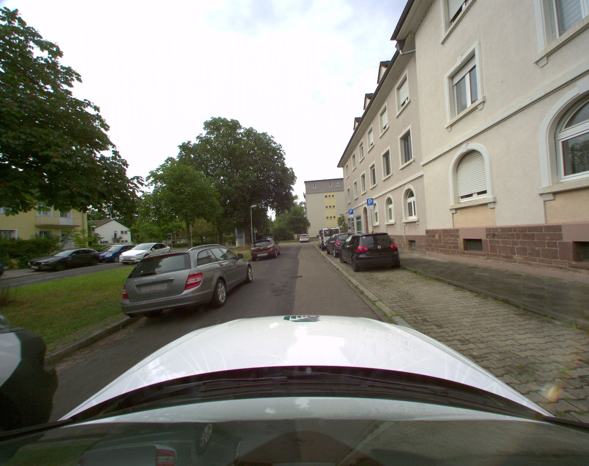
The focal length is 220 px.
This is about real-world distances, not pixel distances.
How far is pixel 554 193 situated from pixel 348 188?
21530 mm

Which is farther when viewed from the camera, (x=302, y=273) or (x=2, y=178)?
(x=302, y=273)

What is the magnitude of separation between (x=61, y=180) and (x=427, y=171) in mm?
11875

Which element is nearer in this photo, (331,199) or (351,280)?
(351,280)

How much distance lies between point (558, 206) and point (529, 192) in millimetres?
697

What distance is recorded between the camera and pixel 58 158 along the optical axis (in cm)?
444

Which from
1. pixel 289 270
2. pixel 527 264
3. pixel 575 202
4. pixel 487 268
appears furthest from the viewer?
pixel 289 270

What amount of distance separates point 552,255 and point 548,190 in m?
1.44

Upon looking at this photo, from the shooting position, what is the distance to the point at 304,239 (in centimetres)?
4234

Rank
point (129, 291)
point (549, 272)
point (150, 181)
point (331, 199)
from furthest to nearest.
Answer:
1. point (331, 199)
2. point (150, 181)
3. point (549, 272)
4. point (129, 291)

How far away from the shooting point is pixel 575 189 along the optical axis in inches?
179

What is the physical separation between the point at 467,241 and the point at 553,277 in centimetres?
286

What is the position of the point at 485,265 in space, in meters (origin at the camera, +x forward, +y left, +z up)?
(6.75, -5.73, -1.03)

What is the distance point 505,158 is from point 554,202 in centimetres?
167

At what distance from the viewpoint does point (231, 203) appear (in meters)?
25.2

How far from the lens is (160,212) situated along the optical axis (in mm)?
13332

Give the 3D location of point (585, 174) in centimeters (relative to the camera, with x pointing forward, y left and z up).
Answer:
(449, -584, 115)

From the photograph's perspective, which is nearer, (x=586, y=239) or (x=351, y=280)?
(x=586, y=239)

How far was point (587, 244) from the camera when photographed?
4.66 m

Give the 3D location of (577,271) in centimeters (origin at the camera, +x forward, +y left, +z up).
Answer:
(453, -573, -80)

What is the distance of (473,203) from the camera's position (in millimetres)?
7052

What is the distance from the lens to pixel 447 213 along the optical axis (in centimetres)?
852

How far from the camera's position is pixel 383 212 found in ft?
51.4
